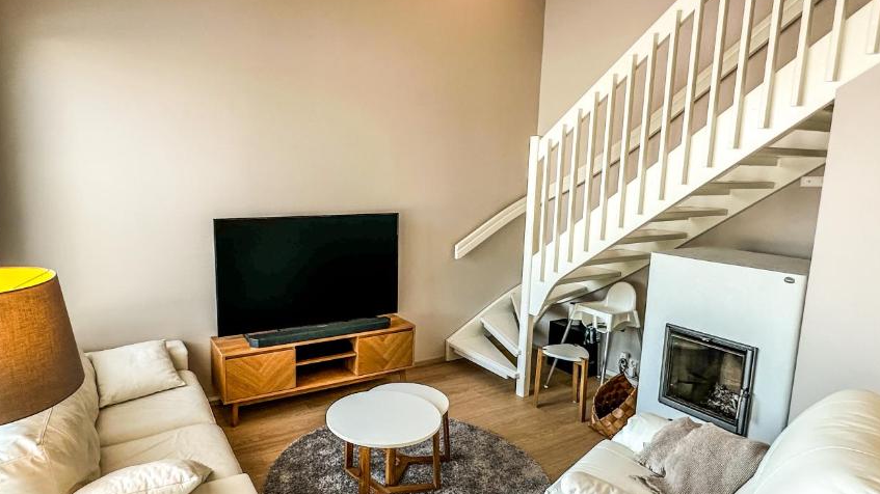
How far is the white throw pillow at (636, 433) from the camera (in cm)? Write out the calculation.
Opposite edges: (666, 418), (633, 454)
Actual size ≈ 21.4 cm
Size in pixels = sqrt((666 - 633)^2 + (454 - 418)^2) = 49 px
Focal length ≈ 530 px
Depth = focal length * actual size / size in pixels = 530 * 21.4 / 49 = 231.5 cm
